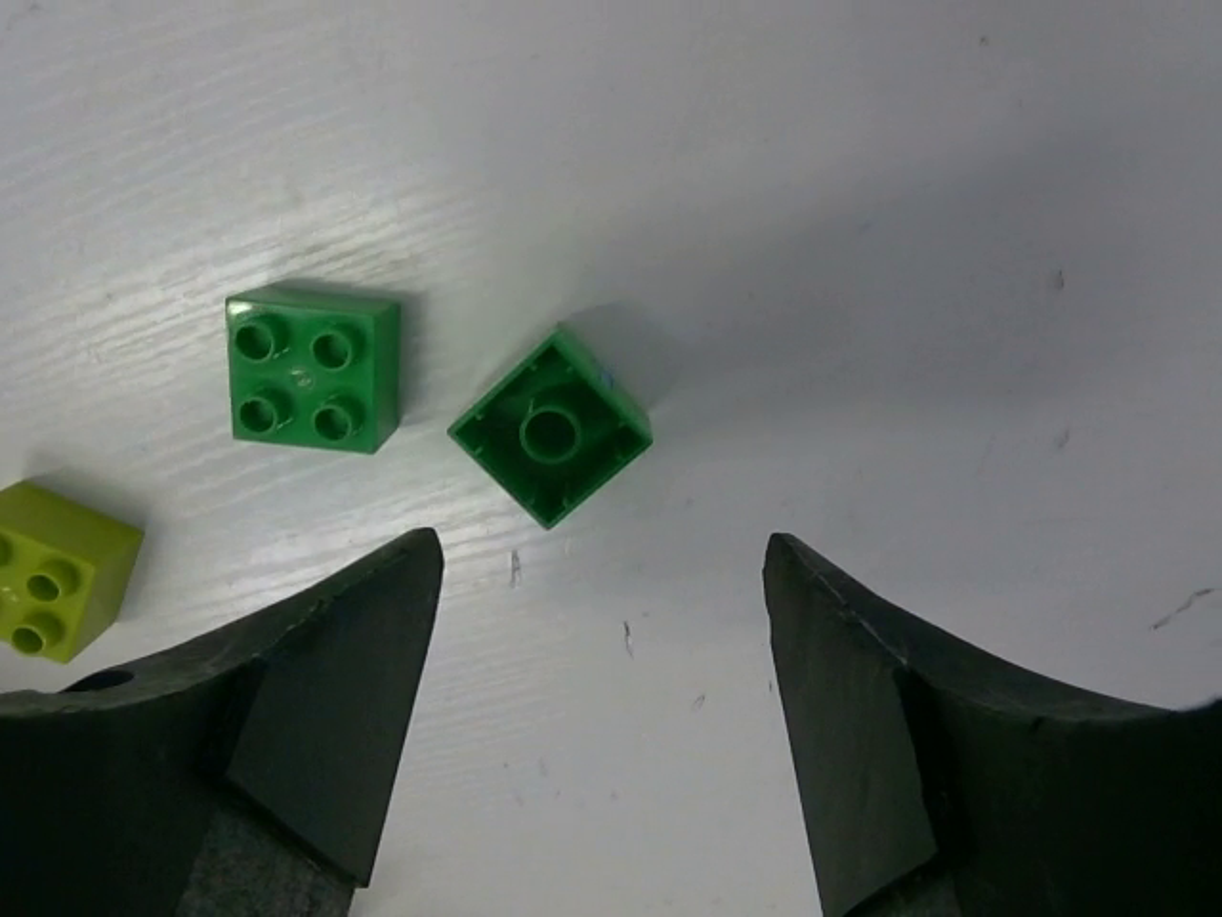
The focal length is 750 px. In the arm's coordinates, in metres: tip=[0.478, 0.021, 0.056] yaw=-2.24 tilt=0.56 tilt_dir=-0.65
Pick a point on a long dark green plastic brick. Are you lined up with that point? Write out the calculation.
Long dark green plastic brick: pixel (558, 428)
Spot straight below the gripper: (608, 476)
Error right in the picture ≈ -0.011 m
Error up in the picture ≈ 0.017 m
Picture right, in the arm's axes = (cos(yaw), sin(yaw)) = (cos(-2.24), sin(-2.24)) = (-0.620, -0.784)
Picture up, in the arm's axes = (-sin(yaw), cos(yaw)) = (0.784, -0.620)
Move = error right × picture right + error up × picture up = -0.011 × (-0.620, -0.784) + 0.017 × (0.784, -0.620) = (0.020, -0.002) m
New position = tip + move = (0.478, 0.021) + (0.020, -0.002) = (0.498, 0.019) m
Length of the move = √(0.020² + (-0.002)²) = 0.02010 m
Lined up (within 0.02 m)? 0.02010 ≥ 0.02, so no
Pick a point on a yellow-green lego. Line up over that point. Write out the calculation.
Yellow-green lego: pixel (65, 554)
Spot straight below the gripper: (608, 476)
Error right in the picture ≈ -0.128 m
Error up in the picture ≈ -0.012 m
Picture right, in the arm's axes = (cos(yaw), sin(yaw)) = (cos(-2.24), sin(-2.24)) = (-0.620, -0.784)
Picture up, in the arm's axes = (-sin(yaw), cos(yaw)) = (0.784, -0.620)
Move = error right × picture right + error up × picture up = -0.128 × (-0.620, -0.784) + (-0.012) × (0.784, -0.620) = (0.070, 0.108) m
New position = tip + move = (0.478, 0.021) + (0.070, 0.108) = (0.548, 0.129) m
Length of the move = √(0.070² + 0.108²) = 0.129 m
Lined up to begin with (within 0.02 m)? 0.129 ≥ 0.02, so no
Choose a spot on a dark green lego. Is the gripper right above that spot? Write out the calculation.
Dark green lego: pixel (312, 354)
Spot straight below the gripper: (608, 476)
Error right in the picture ≈ -0.061 m
Error up in the picture ≈ 0.036 m
Picture right, in the arm's axes = (cos(yaw), sin(yaw)) = (cos(-2.24), sin(-2.24)) = (-0.620, -0.784)
Picture up, in the arm's axes = (-sin(yaw), cos(yaw)) = (0.784, -0.620)
Move = error right × picture right + error up × picture up = -0.061 × (-0.620, -0.784) + 0.036 × (0.784, -0.620) = (0.066, 0.026) m
New position = tip + move = (0.478, 0.021) + (0.066, 0.026) = (0.544, 0.047) m
Length of the move = √(0.066² + 0.026²) = 0.071 m
Lined up (within 0.02 m)? 0.071 ≥ 0.02, so no
